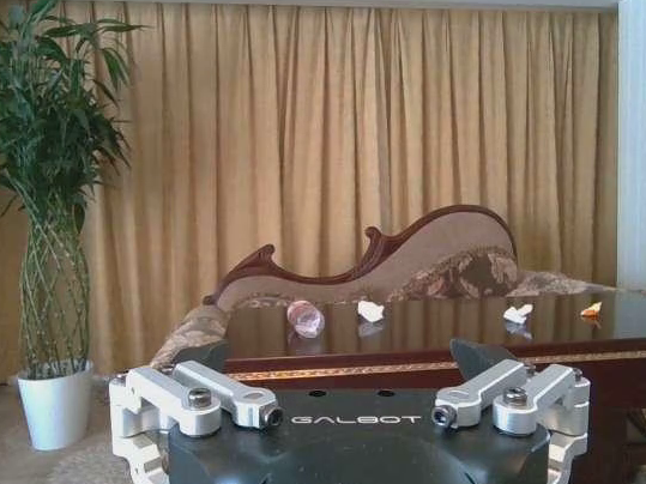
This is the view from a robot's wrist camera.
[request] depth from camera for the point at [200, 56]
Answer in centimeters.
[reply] 289.9 centimeters.
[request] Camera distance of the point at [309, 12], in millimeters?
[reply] 2972 millimeters.
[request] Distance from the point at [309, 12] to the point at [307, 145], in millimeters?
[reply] 839 millimeters.
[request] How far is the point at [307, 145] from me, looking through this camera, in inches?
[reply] 118.7 inches.
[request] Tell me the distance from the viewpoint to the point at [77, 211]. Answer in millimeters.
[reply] 2411 millimeters.
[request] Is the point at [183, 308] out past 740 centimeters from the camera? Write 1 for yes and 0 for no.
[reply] 0
